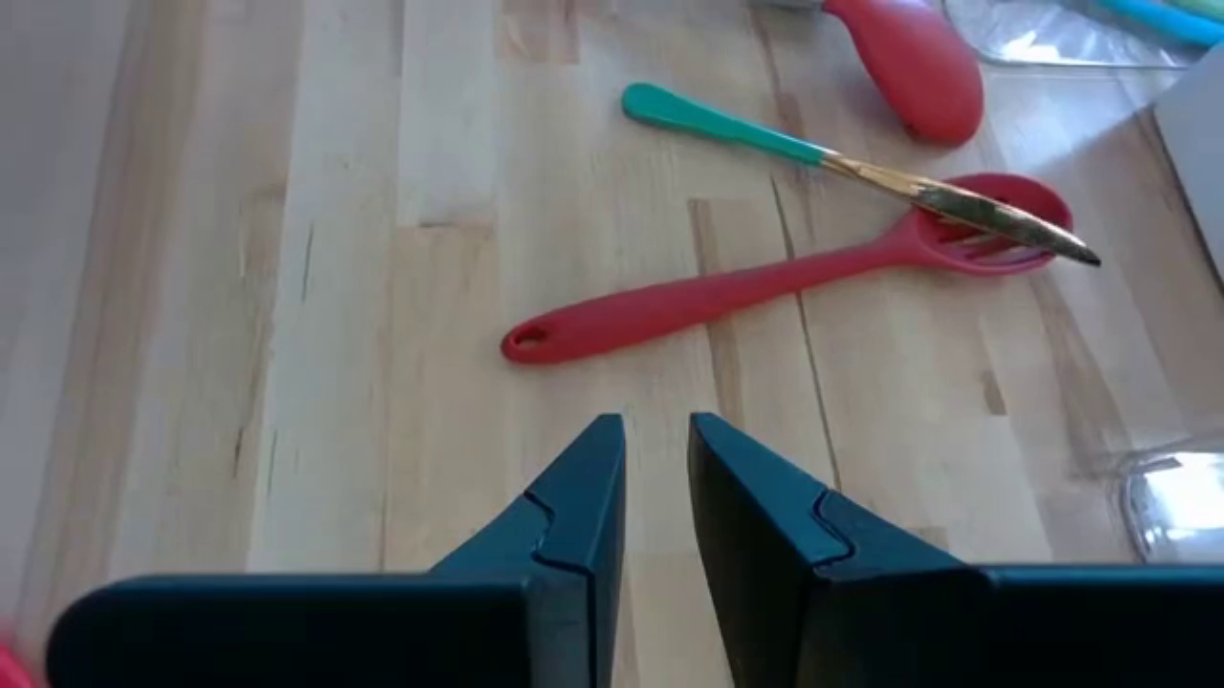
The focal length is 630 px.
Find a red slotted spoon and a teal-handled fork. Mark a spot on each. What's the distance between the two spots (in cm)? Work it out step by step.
Red slotted spoon: at (767, 287), depth ~ 26.5 cm
Teal-handled fork: at (842, 165), depth ~ 29.3 cm
Offset across the image ~ 7.4 cm
Depth offset = 29.3 - 26.5 = 2.8 cm
Straight-line distance = sqrt(offset across the image**2 + depth offset**2) = sqrt(7.4**2 + 2.8**2) = 7.9 cm
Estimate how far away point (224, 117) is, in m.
0.274
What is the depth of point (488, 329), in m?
0.255
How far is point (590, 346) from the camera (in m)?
0.247
